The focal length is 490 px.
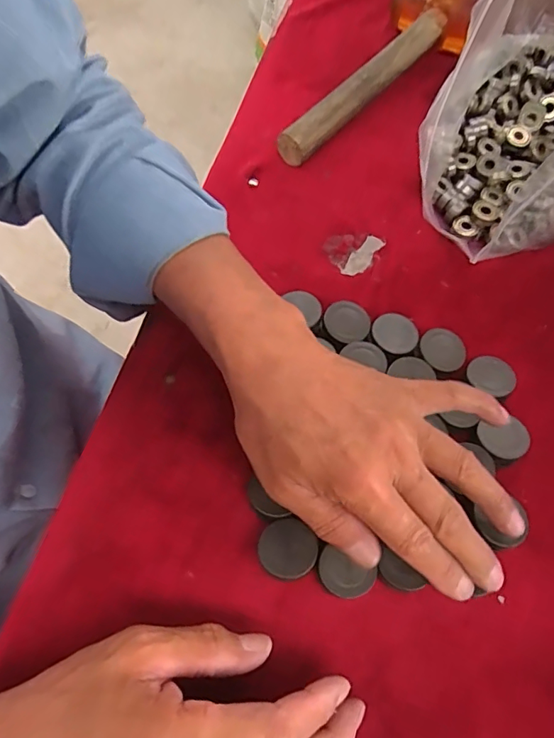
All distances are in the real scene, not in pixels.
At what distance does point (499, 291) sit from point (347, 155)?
0.618 ft

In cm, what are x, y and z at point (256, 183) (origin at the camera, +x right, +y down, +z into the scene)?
(-1.6, -15.5, 43.7)

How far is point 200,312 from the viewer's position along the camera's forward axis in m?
0.26

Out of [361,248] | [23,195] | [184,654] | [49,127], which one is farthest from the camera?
[361,248]

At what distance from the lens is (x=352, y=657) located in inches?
9.82

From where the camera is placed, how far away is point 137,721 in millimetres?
182

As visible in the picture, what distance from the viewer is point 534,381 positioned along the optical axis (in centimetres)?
32.2

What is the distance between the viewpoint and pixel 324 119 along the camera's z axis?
430 millimetres

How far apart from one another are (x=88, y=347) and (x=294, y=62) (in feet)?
1.12

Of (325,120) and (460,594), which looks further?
(325,120)

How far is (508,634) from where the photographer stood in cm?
25.6

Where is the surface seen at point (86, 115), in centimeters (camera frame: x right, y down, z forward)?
(-10.6, -14.1, 30.0)

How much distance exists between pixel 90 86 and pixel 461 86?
29.3 cm

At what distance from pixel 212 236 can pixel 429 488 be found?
7.26 inches

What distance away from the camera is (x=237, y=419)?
256 millimetres

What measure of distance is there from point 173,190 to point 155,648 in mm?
245

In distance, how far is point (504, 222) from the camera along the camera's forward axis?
38.6 cm

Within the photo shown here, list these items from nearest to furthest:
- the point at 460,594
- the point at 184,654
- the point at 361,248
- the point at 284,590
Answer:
the point at 184,654 < the point at 460,594 < the point at 284,590 < the point at 361,248

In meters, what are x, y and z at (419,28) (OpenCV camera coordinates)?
(0.141, -0.327, 0.501)

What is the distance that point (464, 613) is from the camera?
261mm

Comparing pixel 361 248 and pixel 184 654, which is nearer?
pixel 184 654

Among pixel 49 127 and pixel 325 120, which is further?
pixel 325 120

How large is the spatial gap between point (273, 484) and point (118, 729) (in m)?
0.12
